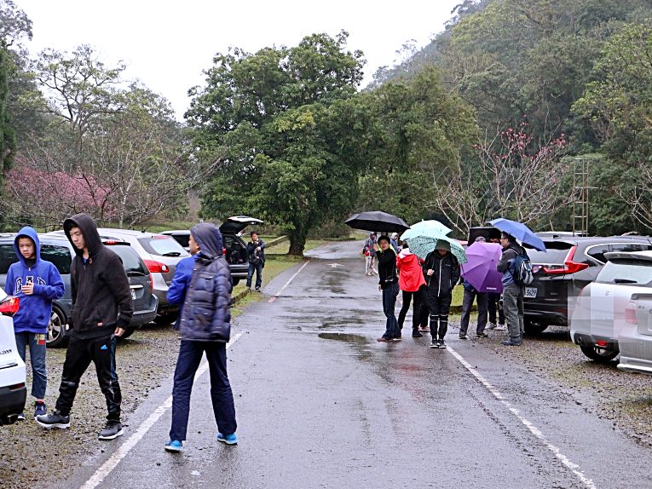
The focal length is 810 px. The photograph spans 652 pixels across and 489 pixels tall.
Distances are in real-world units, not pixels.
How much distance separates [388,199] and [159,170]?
19.5 metres

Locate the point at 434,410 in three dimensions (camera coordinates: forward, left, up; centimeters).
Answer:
(859, -114, -175)

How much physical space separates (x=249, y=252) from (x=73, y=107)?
35.9 meters

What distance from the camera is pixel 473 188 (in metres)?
49.7

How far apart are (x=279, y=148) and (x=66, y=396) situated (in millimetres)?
42424

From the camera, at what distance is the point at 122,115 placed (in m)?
52.2

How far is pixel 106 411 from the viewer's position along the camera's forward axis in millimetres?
8141

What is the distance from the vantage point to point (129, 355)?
39.0 feet

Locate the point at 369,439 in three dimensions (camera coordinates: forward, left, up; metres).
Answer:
(7.22, -0.39, -1.73)

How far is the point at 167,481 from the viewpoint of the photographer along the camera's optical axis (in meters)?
5.85

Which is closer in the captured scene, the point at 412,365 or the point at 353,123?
the point at 412,365

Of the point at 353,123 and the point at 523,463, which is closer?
the point at 523,463

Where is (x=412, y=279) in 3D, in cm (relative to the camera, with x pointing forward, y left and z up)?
(1446, -154, -61)

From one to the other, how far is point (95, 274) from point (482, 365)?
21.7 ft

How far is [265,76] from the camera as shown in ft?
165

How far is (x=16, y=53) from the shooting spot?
193 ft

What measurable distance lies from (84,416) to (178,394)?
162 cm

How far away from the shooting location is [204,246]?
685 cm

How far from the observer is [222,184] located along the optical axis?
48788 mm

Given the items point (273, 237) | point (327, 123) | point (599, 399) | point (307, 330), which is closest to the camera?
point (599, 399)

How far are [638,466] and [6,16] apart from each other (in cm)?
6173

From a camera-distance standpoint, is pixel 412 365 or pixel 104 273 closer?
pixel 104 273

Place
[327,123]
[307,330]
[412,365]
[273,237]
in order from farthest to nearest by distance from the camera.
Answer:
[273,237]
[327,123]
[307,330]
[412,365]
